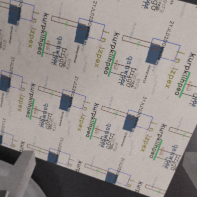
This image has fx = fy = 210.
<question>How far left/right must the TCP travel to sit in line with the sheet of paper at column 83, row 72? Use a full sentence.</question>
<answer>With respect to the gripper tips, the lateral displacement of the sheet of paper is 2.1 centimeters left.</answer>
<question>So how far away from us is the sheet of paper in this picture? Use a full sentence.</question>
<answer>Along the camera's viewing axis, the sheet of paper is 22.9 centimeters out.</answer>
<question>Up-down offset from the TCP line to the sheet of paper, per the wrist camera? Use a full sentence.</question>
<answer>Viewed through the wrist-mounted camera, the sheet of paper is displaced vertically from the gripper's boresight by 2.5 centimeters up.</answer>
